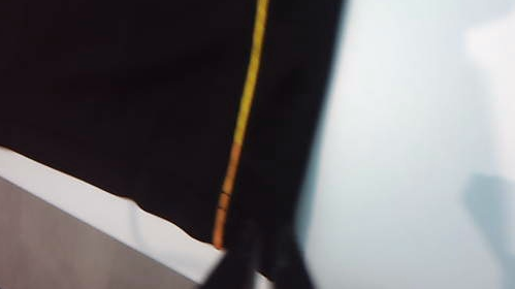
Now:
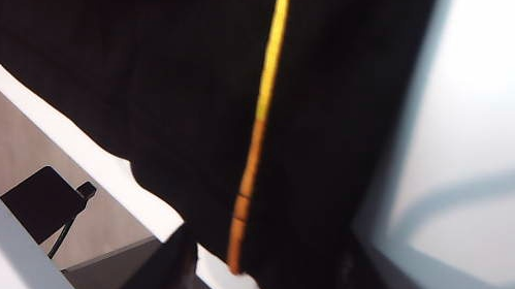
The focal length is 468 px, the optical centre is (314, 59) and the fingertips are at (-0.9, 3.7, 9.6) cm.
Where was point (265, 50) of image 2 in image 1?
[241, 101]
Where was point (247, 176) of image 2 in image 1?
[228, 180]
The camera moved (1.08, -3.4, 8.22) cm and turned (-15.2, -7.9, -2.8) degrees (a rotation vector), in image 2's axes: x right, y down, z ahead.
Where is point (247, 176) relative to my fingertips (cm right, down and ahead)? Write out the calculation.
Same point in image 1: (228, 180)
Lens distortion: small
With the camera's turn undone = (228, 180) rotated by (15.2, 7.9, 2.8) degrees = (293, 50)
Shift in y = 50 - 176 = -126 px
Pixels from centre = 50 - 59 = -9 px
Depth = (focal length × move down - pixels from centre × move ahead) / shift = (468 × (-3.4) - (-9) × 8.22) / (-126) = (-1591.2 - (-73.98)) / (-126) = -1517.22 / (-126) = 12.0 cm
Right of the camera = (x - centre x) × depth / focal length = (247 - 314) × 12.0 / 468 = -1.7 cm
Down from the camera = (y - centre y) × depth / focal length = (176 - 59) × 12.0 / 468 = 3.0 cm
Offset = (right, down, depth) - fingertips = (-1.7, 3.0, 12.0) - (-0.9, 3.7, 9.6) = (-0.8, -0.7, 2.4) cm
Between the fingers? no
